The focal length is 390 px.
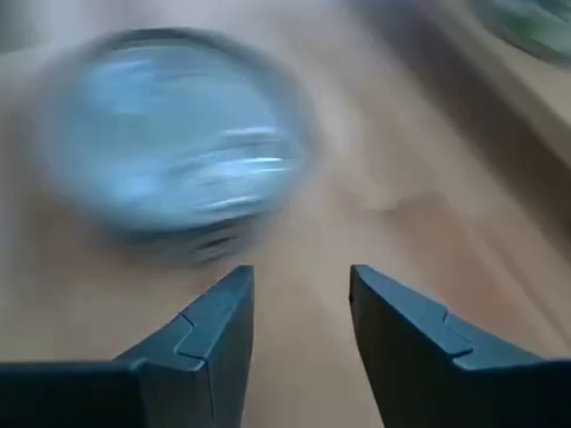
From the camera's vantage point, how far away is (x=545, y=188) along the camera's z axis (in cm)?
21.2

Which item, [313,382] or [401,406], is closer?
[401,406]

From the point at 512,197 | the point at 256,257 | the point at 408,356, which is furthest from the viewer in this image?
the point at 512,197

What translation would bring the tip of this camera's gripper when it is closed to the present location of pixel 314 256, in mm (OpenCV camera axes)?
(5, -2, 43)

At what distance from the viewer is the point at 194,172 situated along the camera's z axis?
0.500ft

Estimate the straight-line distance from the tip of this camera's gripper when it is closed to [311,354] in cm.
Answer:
3.8

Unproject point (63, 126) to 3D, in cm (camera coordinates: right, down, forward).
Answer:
(-8.8, -3.5, 14.9)

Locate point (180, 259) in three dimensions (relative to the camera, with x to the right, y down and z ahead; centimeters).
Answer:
(-3.8, 1.6, 13.7)

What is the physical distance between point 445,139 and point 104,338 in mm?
186

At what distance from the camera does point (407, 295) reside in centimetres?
8.5

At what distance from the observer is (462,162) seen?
0.20 metres

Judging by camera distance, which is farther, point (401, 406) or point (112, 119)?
point (112, 119)

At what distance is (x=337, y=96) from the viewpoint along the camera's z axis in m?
0.20

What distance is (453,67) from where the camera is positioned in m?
0.25

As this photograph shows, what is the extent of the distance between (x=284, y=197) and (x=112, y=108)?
81 millimetres

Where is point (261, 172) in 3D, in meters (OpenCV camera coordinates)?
(-0.010, -0.017, 0.163)

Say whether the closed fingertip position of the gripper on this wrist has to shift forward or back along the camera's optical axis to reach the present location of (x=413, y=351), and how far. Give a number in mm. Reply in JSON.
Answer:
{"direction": "back", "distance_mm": 39}

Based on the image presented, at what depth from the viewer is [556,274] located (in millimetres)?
183

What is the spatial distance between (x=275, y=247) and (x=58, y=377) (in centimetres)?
11.7

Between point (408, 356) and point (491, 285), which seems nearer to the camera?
point (408, 356)

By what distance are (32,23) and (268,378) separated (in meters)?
0.19

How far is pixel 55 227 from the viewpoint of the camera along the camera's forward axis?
0.426 ft

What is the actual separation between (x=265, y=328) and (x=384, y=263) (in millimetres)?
58

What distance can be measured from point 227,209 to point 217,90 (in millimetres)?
64

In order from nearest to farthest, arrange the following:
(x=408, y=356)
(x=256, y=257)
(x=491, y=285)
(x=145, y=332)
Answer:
(x=408, y=356)
(x=145, y=332)
(x=256, y=257)
(x=491, y=285)

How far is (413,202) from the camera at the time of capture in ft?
0.59

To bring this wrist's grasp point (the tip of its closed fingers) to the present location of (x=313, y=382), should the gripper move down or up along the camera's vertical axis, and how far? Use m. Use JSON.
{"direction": "down", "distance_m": 0.037}
